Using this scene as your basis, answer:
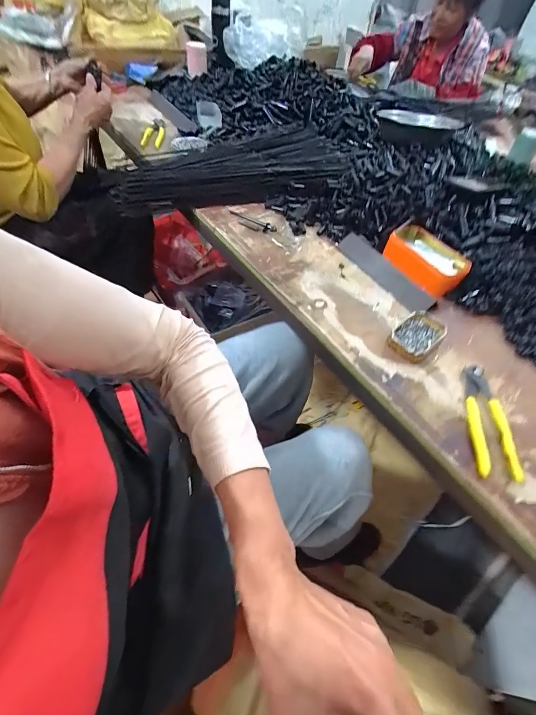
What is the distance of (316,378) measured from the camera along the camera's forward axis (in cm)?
126.9

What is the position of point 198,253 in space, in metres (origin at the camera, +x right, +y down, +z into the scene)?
(-0.318, -0.474, 1.519)

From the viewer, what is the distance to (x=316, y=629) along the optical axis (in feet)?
0.69

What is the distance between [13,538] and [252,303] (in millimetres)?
1132

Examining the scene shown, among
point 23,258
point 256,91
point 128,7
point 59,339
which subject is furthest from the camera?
point 128,7

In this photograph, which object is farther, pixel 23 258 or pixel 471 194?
pixel 471 194

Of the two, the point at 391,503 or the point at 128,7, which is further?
the point at 128,7

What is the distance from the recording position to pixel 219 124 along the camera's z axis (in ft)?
3.05

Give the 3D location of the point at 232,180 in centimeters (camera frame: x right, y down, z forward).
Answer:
(-7.5, -37.6, 70.5)

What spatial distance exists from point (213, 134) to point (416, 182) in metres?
0.55

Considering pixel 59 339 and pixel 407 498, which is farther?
pixel 407 498

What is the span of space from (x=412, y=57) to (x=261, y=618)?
2208 millimetres

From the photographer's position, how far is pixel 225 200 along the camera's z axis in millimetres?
692

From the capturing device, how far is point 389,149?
80.9 centimetres

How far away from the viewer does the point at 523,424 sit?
44.2cm

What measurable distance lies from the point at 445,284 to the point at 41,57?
2131mm

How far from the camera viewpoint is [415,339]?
1.678 ft

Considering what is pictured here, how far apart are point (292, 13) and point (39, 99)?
888mm

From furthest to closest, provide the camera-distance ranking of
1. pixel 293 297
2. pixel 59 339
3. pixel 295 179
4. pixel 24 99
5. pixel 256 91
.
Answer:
pixel 256 91
pixel 24 99
pixel 295 179
pixel 293 297
pixel 59 339

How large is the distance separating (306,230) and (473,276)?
321 mm

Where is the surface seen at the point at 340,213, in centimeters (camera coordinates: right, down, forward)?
(14.7, -29.4, 67.5)

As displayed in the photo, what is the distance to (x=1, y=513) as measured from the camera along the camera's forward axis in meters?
0.19

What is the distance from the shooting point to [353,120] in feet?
3.19
